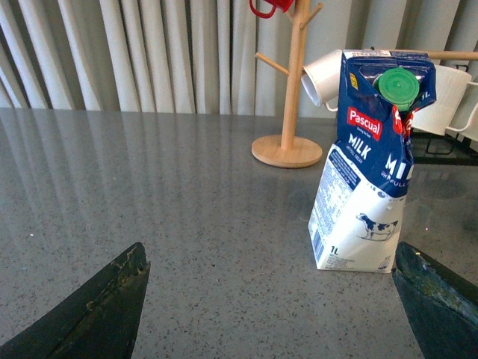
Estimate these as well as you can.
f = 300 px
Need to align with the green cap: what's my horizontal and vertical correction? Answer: 4.3 inches to the right; 0.9 inches up
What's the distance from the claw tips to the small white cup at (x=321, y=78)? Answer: 16.2 inches
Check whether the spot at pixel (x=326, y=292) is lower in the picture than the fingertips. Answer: yes
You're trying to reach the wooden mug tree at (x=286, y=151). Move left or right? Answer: right
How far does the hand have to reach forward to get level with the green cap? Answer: 5.8 inches
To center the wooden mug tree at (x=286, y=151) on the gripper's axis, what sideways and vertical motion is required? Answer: 2.9 inches to the right; 5.7 inches down
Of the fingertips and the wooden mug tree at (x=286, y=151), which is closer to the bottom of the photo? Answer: the fingertips
